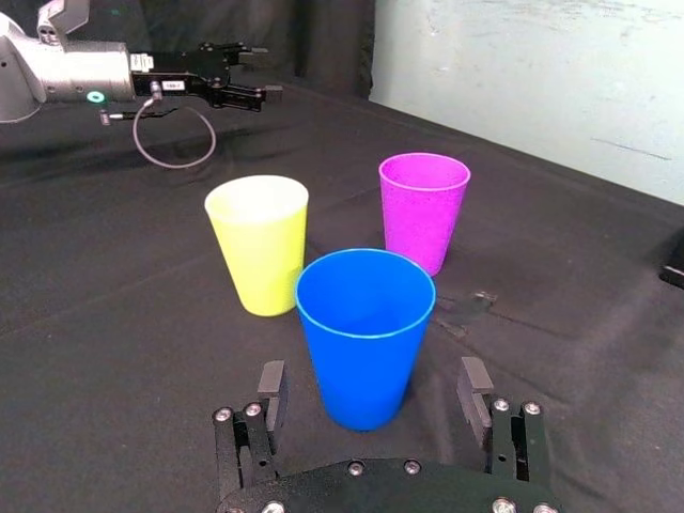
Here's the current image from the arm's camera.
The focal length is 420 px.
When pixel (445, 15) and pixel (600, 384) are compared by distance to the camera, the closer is pixel (600, 384).
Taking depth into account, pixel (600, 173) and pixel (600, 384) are sixty centimetres apart.
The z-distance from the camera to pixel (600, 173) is seventy-two centimetres.
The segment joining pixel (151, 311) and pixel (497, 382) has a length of twenty-four centimetres.
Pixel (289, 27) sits eighty-eight centimetres from the camera.
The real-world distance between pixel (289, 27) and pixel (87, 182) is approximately sixty centimetres.
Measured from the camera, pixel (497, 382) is twenty-five centimetres away.
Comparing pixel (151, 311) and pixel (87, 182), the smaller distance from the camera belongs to pixel (151, 311).
